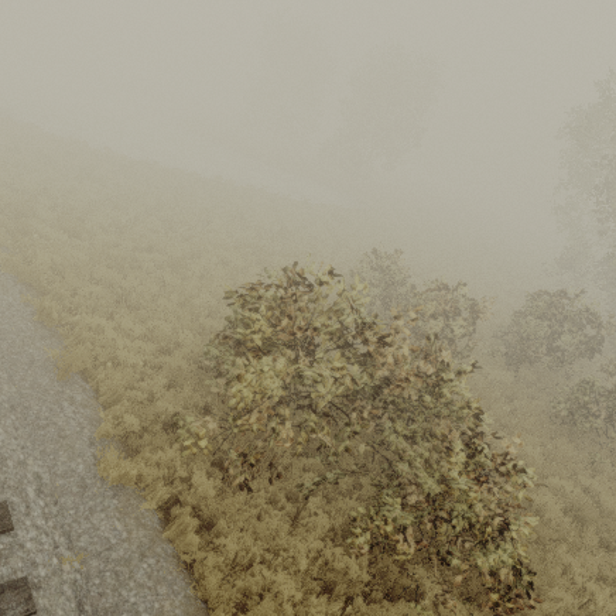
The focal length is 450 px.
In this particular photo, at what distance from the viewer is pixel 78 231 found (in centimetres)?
1354

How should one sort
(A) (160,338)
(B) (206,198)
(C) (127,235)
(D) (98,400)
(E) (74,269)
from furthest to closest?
(B) (206,198) > (C) (127,235) > (E) (74,269) > (A) (160,338) > (D) (98,400)

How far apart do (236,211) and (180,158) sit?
44.3 feet

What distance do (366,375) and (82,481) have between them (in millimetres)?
4644

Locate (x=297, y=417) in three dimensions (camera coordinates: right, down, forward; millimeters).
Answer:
(-246, 2241, 9055)

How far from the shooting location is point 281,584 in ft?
17.6

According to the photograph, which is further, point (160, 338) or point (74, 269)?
point (74, 269)

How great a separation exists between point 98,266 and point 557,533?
11872 mm

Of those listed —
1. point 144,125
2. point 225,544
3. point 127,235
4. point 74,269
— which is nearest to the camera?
point 225,544

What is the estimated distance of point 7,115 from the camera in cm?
2732

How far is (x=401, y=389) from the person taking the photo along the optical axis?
7.19 meters

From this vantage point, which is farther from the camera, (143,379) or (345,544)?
(143,379)

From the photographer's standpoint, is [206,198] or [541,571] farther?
[206,198]

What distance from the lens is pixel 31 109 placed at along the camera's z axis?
3163 cm

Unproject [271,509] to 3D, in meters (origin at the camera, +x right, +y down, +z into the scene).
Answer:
(-0.57, 3.10, 6.66)
